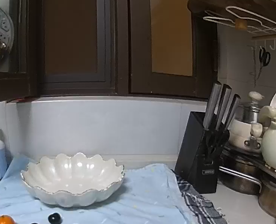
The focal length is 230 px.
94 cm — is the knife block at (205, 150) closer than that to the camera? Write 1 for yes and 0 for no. 1
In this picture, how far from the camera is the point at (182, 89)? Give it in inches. 34.8 in
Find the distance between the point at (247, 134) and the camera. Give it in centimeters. 68.8 cm
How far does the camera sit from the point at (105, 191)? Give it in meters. 0.511 m
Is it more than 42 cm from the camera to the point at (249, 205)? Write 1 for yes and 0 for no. 1
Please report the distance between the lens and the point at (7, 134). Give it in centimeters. 68.4 cm
